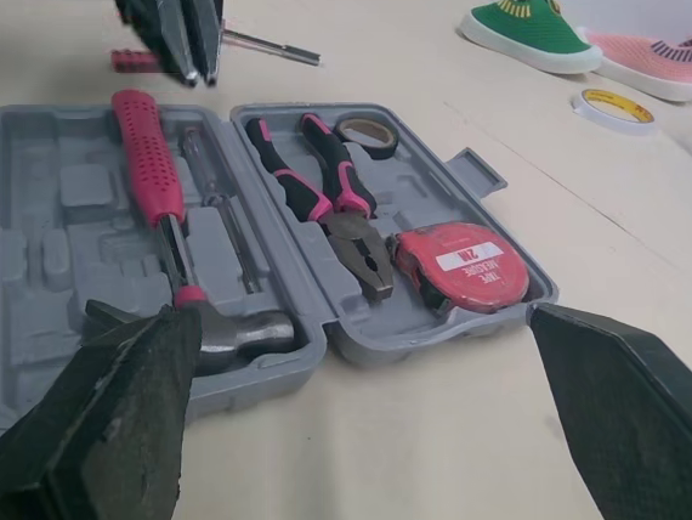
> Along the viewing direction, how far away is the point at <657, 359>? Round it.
About 3in.
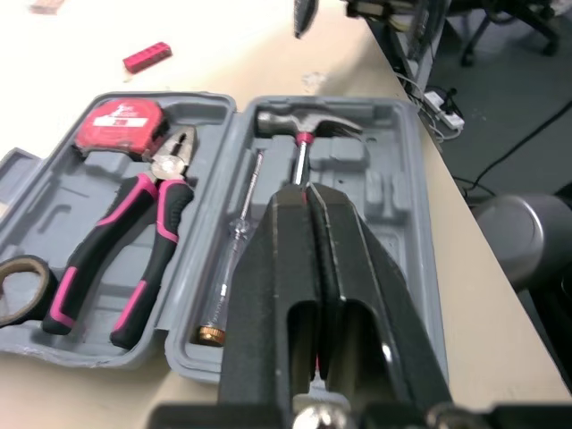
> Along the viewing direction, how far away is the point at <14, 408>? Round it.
About 7in.
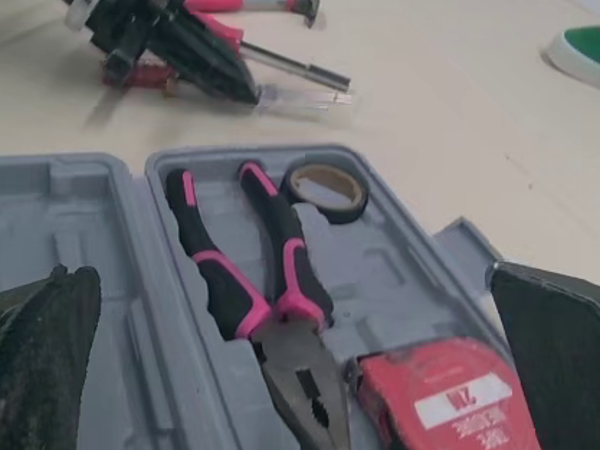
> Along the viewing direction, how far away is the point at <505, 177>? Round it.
About 15in.
